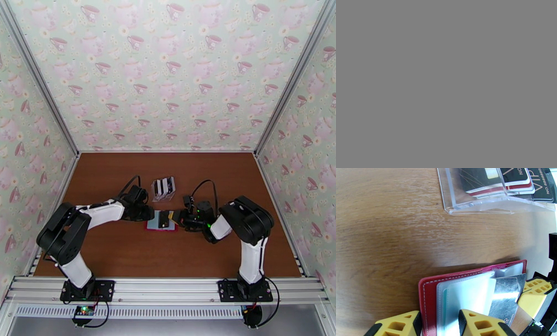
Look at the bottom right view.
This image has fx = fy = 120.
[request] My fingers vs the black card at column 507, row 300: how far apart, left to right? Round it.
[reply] right: 7cm
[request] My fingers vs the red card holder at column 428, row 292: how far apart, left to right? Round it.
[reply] left: 1cm
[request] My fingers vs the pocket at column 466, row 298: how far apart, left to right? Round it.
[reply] right: 2cm
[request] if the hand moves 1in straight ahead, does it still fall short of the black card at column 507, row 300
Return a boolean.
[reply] false
